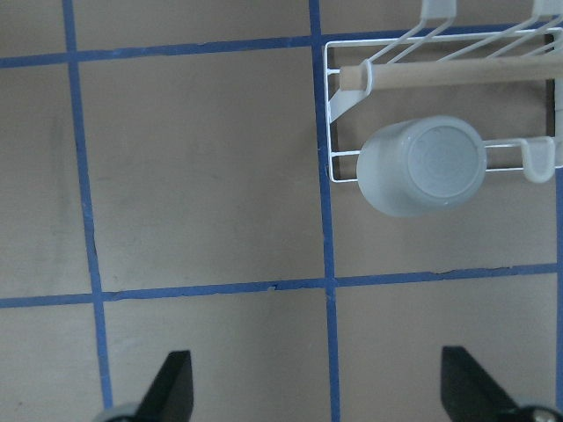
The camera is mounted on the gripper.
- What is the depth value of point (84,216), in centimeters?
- The depth is 41.2 centimeters.
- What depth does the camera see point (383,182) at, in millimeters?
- Its depth is about 281 millimeters.
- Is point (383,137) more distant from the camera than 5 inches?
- Yep.
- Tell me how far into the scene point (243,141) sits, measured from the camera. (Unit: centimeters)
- I'd say 40.5 centimeters.
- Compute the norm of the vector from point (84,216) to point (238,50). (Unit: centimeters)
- Somewhere around 22.6 centimeters.
